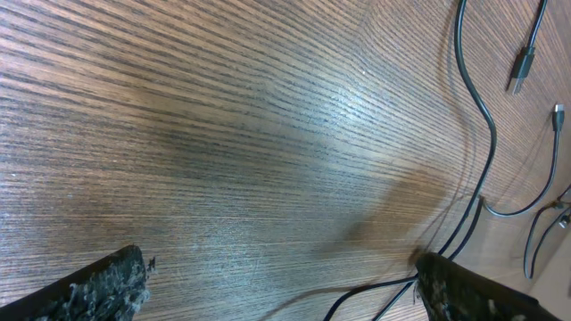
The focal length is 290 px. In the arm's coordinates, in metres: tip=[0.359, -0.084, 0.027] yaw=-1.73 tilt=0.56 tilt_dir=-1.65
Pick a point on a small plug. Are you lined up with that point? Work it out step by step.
Small plug: at (524, 59)
Going straight down, the gripper lands at: (234, 205)
Gap right in the picture ≈ 0.233 m
Gap up in the picture ≈ 0.056 m
Picture right, in the arm's axes = (cos(yaw), sin(yaw)) = (cos(-1.73), sin(-1.73)) = (-0.159, -0.987)
Picture up, in the arm's axes = (-sin(yaw), cos(yaw)) = (0.987, -0.159)
Move = gap right × picture right + gap up × picture up = 0.233 × (-0.159, -0.987) + 0.056 × (0.987, -0.159) = (0.018, -0.239) m
Target = tip + move = (0.359, -0.084) + (0.018, -0.239) = (0.377, -0.323) m
Distance to move = √(0.018² + (-0.239)²) = 0.240 m
Lined up (within 0.02 m)? 0.240 ≥ 0.02, so no
